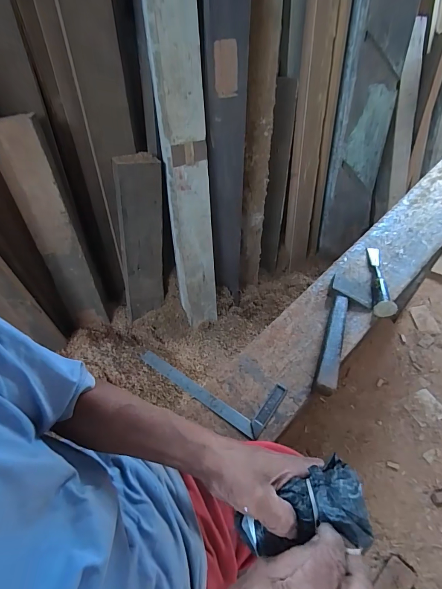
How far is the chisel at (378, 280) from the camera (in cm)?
88.7
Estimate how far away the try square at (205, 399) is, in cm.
74.5
